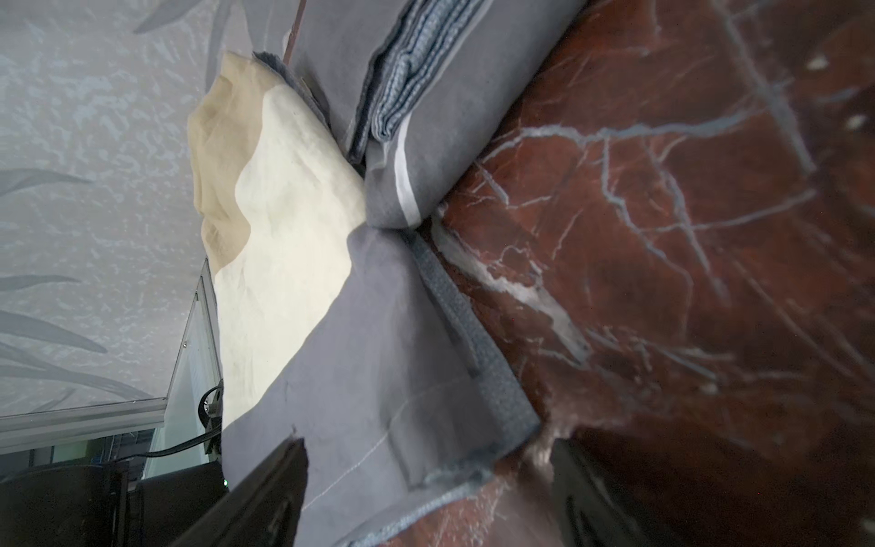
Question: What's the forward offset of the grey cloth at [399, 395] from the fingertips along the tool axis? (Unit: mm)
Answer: 18

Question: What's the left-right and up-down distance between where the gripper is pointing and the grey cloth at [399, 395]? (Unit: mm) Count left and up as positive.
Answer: +11, +2

